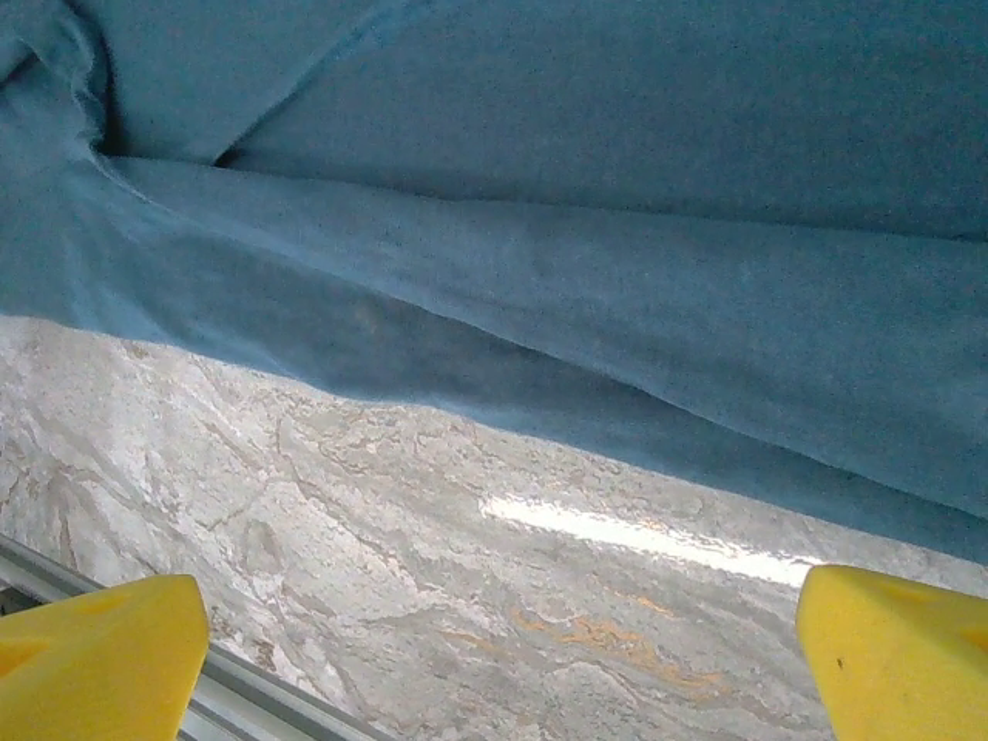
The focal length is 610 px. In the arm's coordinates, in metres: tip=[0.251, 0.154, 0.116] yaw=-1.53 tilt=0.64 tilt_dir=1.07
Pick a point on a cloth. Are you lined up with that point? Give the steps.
Cloth: pixel (664, 235)
Going straight down, the gripper lands at: (682, 454)
Error right in the picture ≈ -0.003 m
Error up in the picture ≈ 0.062 m
Picture right, in the arm's axes = (cos(yaw), sin(yaw)) = (cos(-1.53), sin(-1.53)) = (0.041, -0.999)
Picture up, in the arm's axes = (-sin(yaw), cos(yaw)) = (0.999, 0.041)
Move = error right · picture right + error up · picture up = -0.003 · (0.041, -0.999) + 0.062 · (0.999, 0.041) = (0.062, 0.006) m
Target = tip + move = (0.251, 0.154) + (0.062, 0.006) = (0.313, 0.160) m
Length of the move = √(0.062² + 0.006²) = 0.062 m
Lined up (within 0.02 m)? 0.062 ≥ 0.02, so no
